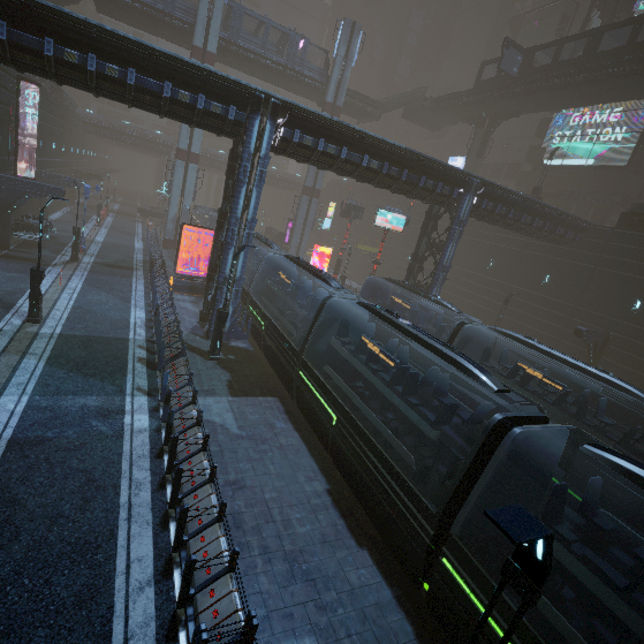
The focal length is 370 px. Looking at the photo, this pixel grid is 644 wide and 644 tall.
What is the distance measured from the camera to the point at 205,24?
32597 mm

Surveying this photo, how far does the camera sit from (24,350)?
45.4 ft

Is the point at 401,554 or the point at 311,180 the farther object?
the point at 311,180

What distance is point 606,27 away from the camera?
2976 cm

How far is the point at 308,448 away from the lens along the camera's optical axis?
1303 centimetres

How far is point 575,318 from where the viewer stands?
29.5 meters

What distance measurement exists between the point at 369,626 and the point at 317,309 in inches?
387

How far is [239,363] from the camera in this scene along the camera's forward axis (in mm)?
17792

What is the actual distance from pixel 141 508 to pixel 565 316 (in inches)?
1259

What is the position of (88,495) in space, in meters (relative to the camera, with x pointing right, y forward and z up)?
(-5.72, 8.86, -4.22)

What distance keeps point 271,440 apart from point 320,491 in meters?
2.57

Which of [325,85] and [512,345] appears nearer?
[512,345]

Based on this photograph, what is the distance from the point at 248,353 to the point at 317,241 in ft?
167

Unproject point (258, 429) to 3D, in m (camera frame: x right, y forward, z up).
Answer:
(-2.32, 13.30, -3.84)

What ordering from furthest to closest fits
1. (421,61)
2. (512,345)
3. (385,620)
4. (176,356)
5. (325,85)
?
(421,61), (325,85), (512,345), (176,356), (385,620)

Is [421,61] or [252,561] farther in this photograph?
[421,61]

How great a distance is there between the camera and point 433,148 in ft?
216

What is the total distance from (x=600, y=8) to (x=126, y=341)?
54774mm

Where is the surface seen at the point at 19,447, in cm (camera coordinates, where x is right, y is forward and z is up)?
(-810, 959, -333)

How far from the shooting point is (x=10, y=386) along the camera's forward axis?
11.8 m

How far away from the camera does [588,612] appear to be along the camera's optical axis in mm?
8079

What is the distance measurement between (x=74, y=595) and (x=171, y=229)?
36.0m

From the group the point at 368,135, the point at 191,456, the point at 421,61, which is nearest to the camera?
the point at 191,456
